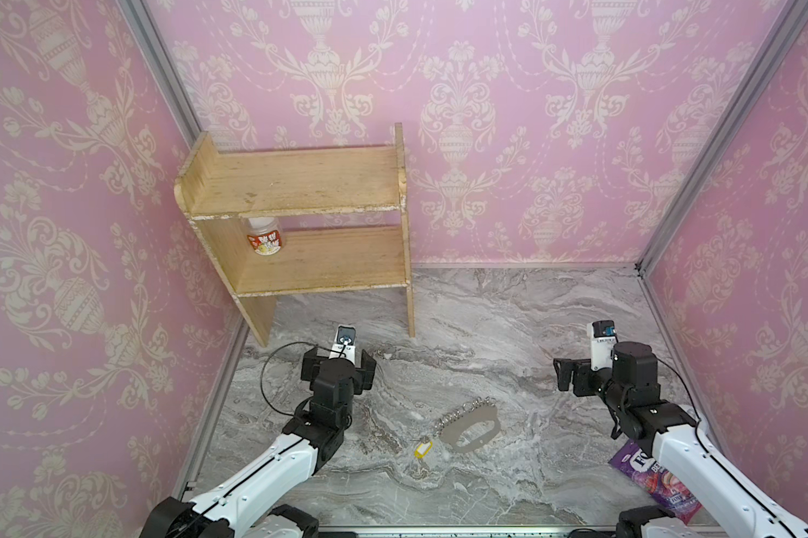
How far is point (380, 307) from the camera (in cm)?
113.6
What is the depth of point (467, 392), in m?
0.965
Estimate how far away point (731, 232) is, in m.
0.931
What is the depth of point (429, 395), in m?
0.961
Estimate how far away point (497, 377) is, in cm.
98.8
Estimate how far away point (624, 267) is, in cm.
126.1
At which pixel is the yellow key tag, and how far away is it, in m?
(421, 450), 0.873 m
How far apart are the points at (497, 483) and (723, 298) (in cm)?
68.2
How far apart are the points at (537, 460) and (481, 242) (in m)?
0.629
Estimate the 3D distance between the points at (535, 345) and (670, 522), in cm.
49.6
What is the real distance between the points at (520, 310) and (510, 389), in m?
0.254
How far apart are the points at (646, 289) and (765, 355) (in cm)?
43.9
